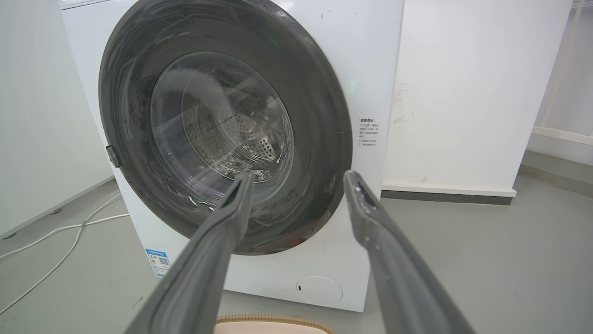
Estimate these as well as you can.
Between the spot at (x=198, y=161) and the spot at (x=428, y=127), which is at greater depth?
The spot at (x=428, y=127).

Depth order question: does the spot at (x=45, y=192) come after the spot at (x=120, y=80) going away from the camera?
Yes.

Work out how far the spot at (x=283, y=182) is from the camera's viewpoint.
~453 mm.

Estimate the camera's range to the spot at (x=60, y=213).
~1147 mm.

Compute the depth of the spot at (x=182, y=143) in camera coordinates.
~513 mm.

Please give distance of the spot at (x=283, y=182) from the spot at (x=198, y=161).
~220 mm.

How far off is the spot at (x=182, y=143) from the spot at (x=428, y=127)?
~876 mm.

